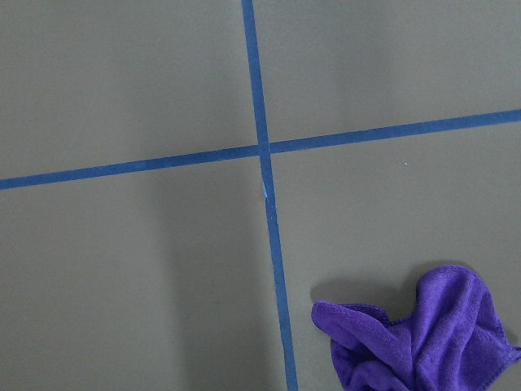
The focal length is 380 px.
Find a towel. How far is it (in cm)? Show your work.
Pixel: (451, 346)
Edge pixels: (333, 365), (498, 318)
Apparent size = sqrt((498 - 333)^2 + (365 - 318)^2) = 172 px
Physical size: about 14.9 cm
Distance = focal length * physical size / apparent size = 380 * 14.9 / 172 = 32.9 cm
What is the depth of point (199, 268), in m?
0.362
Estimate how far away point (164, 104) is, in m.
0.356
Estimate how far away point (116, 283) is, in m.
0.373
